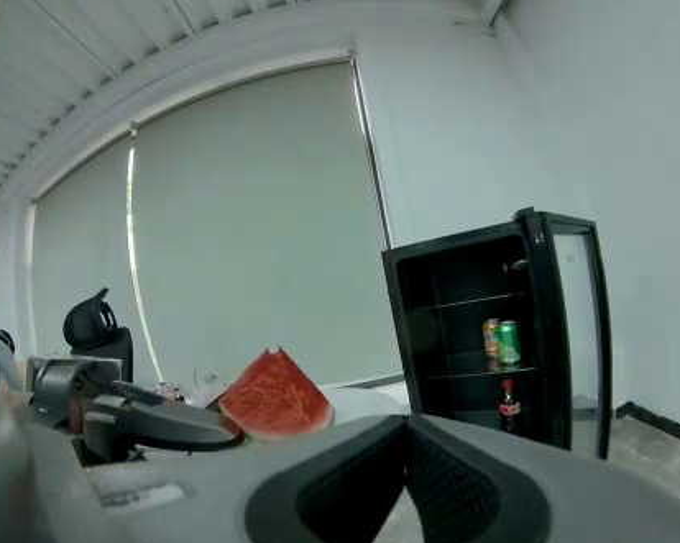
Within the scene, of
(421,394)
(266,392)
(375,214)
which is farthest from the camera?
(375,214)

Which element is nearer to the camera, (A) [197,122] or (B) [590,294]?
(B) [590,294]

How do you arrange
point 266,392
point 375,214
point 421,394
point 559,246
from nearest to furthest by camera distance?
point 266,392, point 559,246, point 421,394, point 375,214

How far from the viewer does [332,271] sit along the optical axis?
1.35m

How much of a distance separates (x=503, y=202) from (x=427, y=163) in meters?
0.44

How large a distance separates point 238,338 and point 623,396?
2.17 m

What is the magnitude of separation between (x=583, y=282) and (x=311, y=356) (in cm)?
127.8

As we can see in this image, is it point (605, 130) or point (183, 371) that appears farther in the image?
point (183, 371)

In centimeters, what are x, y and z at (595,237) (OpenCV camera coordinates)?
(72.7, -11.9, 48.0)

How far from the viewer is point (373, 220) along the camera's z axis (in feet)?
4.39

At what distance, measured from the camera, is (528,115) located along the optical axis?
108.9 cm

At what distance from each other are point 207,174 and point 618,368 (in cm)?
261.4

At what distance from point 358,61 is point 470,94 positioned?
69.4 cm

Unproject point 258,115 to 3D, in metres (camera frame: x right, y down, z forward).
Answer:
(-0.548, -0.974, 1.473)

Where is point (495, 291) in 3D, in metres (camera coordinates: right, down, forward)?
(0.524, 0.063, 0.732)

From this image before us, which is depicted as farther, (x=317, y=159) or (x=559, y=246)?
(x=317, y=159)

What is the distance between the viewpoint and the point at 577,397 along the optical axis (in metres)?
0.39

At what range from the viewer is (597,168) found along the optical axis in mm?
767

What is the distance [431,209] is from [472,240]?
26.42 inches

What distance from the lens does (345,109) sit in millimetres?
1408

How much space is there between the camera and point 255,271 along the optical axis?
1.40 m

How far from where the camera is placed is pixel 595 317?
1.554ft

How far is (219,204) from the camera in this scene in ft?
4.77
